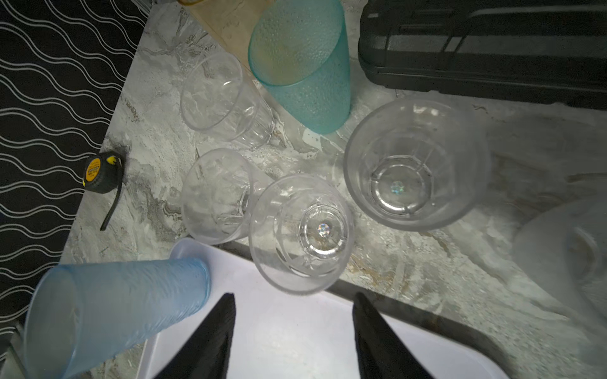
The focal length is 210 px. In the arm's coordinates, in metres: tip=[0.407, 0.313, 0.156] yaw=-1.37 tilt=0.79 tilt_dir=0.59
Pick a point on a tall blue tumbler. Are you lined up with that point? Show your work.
Tall blue tumbler: at (304, 88)
Where the gripper would land, going straight down: (344, 271)
Offset right in the image ≈ -0.007 m
Offset up in the image ≈ 0.133 m
Image right, in the arm's axes = (cos(yaw), sin(yaw)) = (cos(-1.37), sin(-1.37)) = (0.199, -0.980)
Image up, in the arm's axes = (-sin(yaw), cos(yaw)) = (0.980, 0.199)
Move = offset right × image right + offset up × image up = -0.007 × (0.199, -0.980) + 0.133 × (0.980, 0.199) = (0.129, 0.033) m
New position = tip + move = (0.407, 0.313) + (0.129, 0.033) = (0.536, 0.346) m
Length of the move = √(0.129² + 0.033²) = 0.133 m
Lined up (within 0.02 m)? 0.133 ≥ 0.02, so no
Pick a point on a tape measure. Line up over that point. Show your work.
Tape measure: at (104, 172)
Where the gripper would land, going straight down: (344, 271)
Offset right in the image ≈ -0.403 m
Offset up in the image ≈ 0.137 m
Image right, in the arm's axes = (cos(yaw), sin(yaw)) = (cos(-1.37), sin(-1.37)) = (0.199, -0.980)
Image up, in the arm's axes = (-sin(yaw), cos(yaw)) = (0.980, 0.199)
Move = offset right × image right + offset up × image up = -0.403 × (0.199, -0.980) + 0.137 × (0.980, 0.199) = (0.054, 0.422) m
New position = tip + move = (0.407, 0.313) + (0.054, 0.422) = (0.461, 0.735) m
Length of the move = √(0.054² + 0.422²) = 0.425 m
Lined up before moving (within 0.02 m)? 0.425 ≥ 0.02, so no
